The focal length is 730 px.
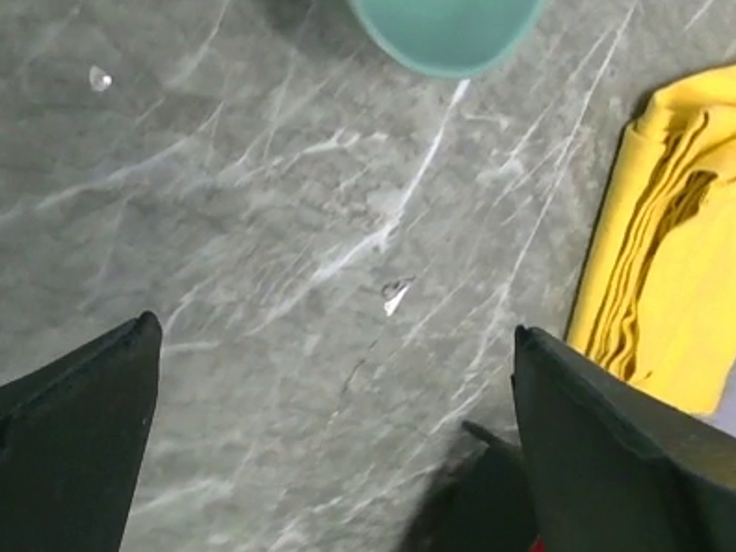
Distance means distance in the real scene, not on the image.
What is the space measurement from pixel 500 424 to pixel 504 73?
0.757 feet

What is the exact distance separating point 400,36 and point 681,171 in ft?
0.860

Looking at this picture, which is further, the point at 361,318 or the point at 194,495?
the point at 361,318

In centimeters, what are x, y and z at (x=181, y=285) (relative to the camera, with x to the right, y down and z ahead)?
(-6.7, 0.3, 26.2)

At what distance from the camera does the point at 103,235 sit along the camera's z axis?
23.4 centimetres

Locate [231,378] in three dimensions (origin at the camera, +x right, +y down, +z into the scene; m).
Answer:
(-0.055, 0.041, 0.297)

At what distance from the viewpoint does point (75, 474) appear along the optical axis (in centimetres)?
10.8

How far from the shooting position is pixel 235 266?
275mm

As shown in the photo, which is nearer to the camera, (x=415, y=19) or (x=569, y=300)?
(x=415, y=19)

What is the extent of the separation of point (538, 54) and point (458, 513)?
25.0 cm

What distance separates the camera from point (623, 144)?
0.423 meters

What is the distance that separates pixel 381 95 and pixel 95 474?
8.18 inches

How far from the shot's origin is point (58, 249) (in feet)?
0.742

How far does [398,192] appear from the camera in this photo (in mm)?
319

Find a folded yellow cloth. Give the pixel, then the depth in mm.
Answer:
(692, 238), 472 mm

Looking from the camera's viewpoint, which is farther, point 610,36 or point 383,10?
point 610,36

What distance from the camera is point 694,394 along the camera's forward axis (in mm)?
600

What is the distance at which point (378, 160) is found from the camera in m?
0.303
